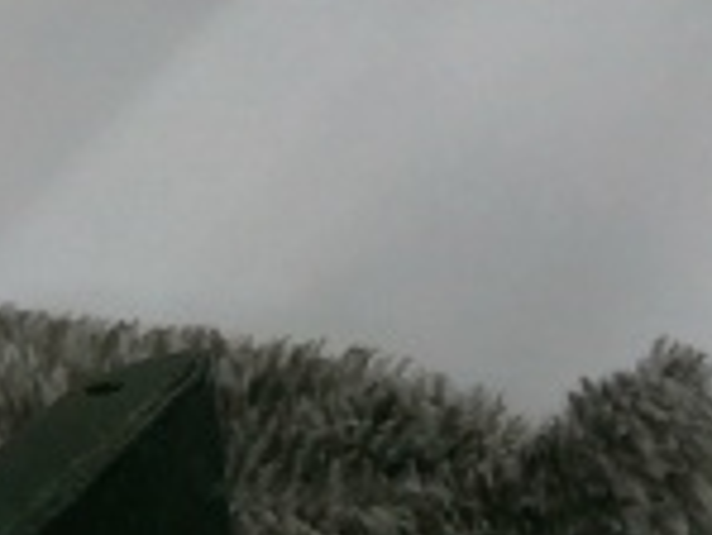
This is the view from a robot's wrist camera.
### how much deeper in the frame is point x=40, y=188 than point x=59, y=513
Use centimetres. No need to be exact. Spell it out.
eleven centimetres

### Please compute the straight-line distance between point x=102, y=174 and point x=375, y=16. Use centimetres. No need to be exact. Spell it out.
five centimetres

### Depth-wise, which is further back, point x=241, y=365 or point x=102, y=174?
point x=102, y=174

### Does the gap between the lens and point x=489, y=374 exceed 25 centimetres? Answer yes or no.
no

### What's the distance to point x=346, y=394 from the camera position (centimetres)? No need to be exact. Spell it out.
thirteen centimetres

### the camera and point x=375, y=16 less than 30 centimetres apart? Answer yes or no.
yes

